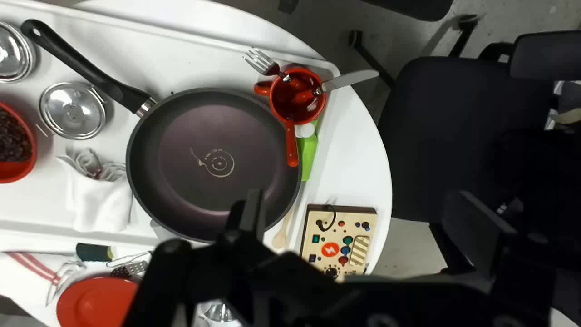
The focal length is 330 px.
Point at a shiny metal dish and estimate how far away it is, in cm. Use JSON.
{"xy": [71, 100], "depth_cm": 54.6}
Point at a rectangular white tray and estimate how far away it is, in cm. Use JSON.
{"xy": [164, 60], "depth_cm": 56.2}
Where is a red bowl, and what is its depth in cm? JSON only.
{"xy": [15, 170], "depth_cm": 57.7}
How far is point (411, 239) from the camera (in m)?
1.68
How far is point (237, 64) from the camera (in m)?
0.57
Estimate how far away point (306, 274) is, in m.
0.09
